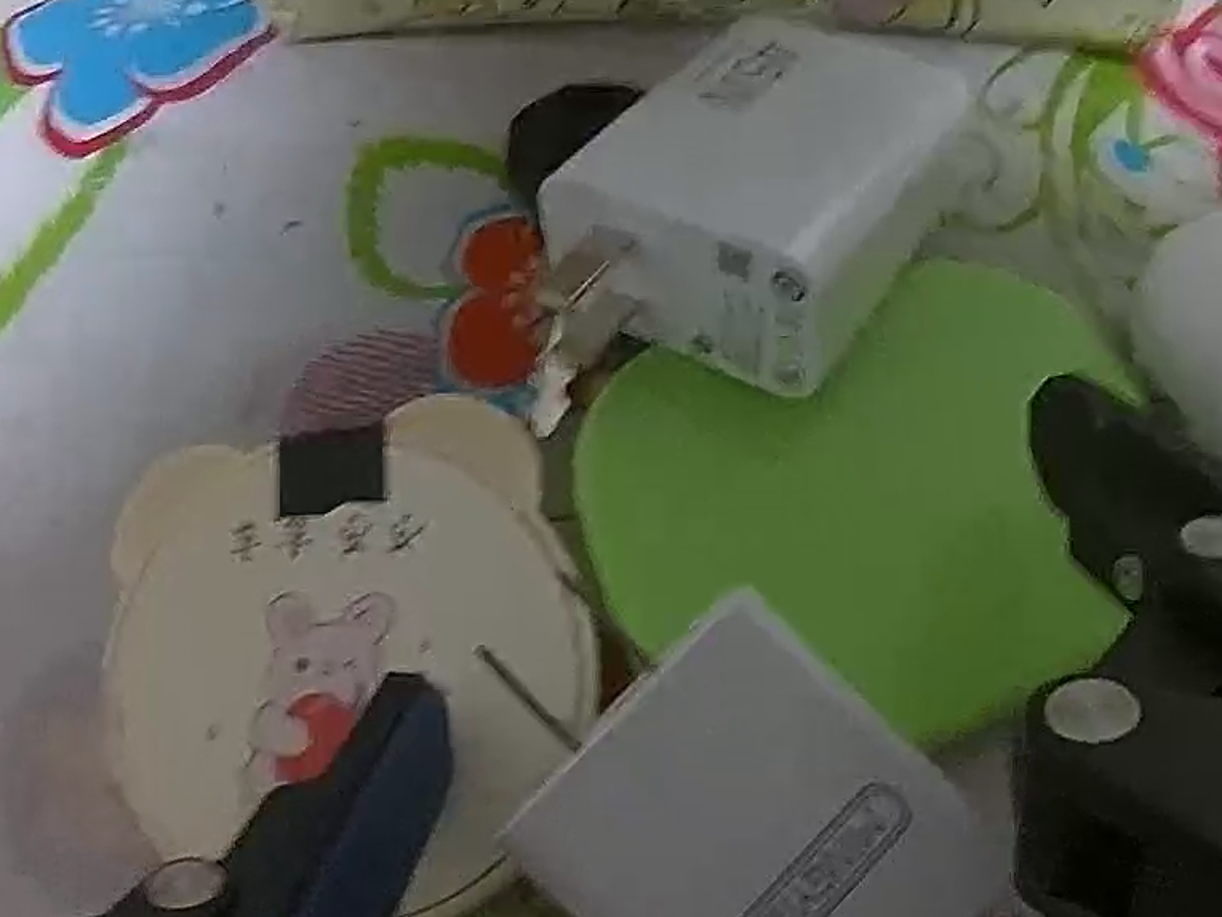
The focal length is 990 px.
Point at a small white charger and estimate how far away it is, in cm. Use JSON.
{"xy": [755, 205], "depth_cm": 13.0}
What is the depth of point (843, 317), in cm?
13.6
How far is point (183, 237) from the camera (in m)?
0.164
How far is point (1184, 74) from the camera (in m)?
0.200
